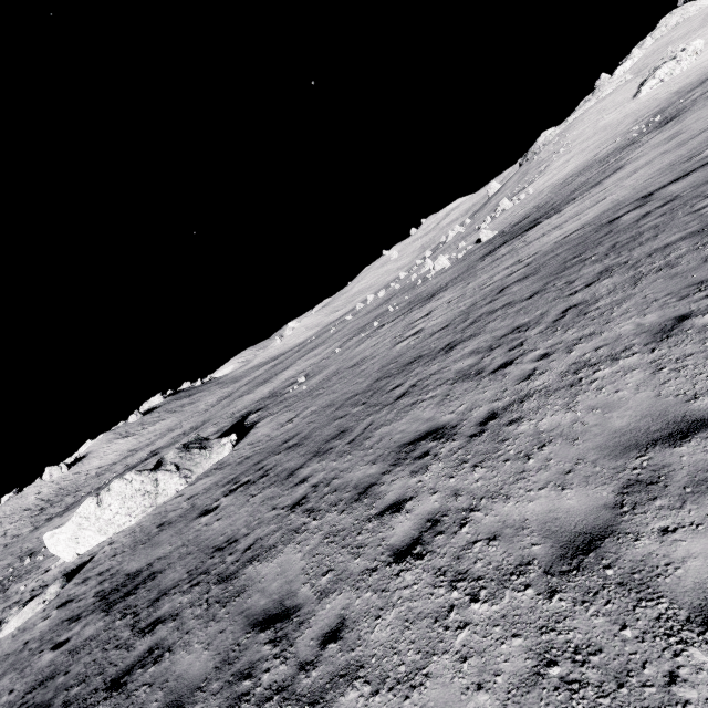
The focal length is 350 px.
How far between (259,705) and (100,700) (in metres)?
4.09

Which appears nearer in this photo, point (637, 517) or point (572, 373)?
point (637, 517)

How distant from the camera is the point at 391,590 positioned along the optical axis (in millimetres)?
4418

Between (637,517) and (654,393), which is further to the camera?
(654,393)

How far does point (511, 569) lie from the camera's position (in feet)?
12.2

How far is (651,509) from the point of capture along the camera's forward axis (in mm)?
3395

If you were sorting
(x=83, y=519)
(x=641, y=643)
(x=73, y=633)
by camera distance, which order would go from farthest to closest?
(x=83, y=519), (x=73, y=633), (x=641, y=643)

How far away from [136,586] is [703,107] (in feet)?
147

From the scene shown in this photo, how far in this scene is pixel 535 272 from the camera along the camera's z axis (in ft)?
43.9

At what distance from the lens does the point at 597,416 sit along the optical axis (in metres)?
4.88

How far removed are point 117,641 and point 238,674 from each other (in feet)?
16.0

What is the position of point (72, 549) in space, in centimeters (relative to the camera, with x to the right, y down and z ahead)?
(-1363, 945, 1714)

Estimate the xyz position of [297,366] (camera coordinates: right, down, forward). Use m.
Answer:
(-6.41, 1.43, 39.84)

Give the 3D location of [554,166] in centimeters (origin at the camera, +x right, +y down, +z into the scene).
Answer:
(3010, -2811, 5306)

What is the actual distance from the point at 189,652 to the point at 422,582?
432cm

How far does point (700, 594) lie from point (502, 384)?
481 cm

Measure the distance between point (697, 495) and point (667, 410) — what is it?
4.36 feet

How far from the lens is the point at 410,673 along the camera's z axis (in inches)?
134

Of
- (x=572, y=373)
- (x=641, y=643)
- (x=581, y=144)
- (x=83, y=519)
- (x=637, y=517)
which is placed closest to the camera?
(x=641, y=643)

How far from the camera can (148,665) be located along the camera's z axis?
6059 mm

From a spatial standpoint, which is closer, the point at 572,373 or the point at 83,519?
the point at 572,373

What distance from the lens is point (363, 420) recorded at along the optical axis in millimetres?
10594

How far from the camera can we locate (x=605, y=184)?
23047 mm
